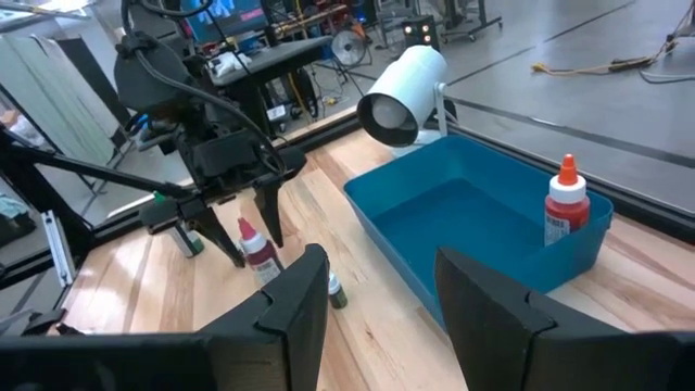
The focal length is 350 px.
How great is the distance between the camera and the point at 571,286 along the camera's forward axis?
0.335 m

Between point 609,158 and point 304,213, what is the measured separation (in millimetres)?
2110

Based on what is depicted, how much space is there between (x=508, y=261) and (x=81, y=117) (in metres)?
4.723

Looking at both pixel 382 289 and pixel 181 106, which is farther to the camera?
pixel 382 289

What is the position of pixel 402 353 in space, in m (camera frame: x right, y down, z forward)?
(0.050, 0.145, 0.328)

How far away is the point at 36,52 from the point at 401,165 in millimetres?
4597

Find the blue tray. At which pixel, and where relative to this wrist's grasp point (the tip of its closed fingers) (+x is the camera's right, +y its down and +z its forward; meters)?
(477, 235), offset (0.145, 0.027, 0.320)

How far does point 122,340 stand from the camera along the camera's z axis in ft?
0.118

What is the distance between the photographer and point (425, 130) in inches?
25.72

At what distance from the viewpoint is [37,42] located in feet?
11.621

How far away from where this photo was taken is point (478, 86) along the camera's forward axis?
3419mm

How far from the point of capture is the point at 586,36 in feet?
11.689

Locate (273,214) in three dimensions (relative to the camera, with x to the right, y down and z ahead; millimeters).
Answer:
(-88, 20, 413)

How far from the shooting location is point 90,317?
521 millimetres

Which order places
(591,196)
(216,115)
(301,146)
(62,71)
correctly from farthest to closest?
(62,71)
(301,146)
(216,115)
(591,196)

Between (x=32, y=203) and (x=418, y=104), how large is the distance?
0.724m

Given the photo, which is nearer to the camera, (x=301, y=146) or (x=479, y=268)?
(x=479, y=268)

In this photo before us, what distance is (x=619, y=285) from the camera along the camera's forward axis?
32.2cm
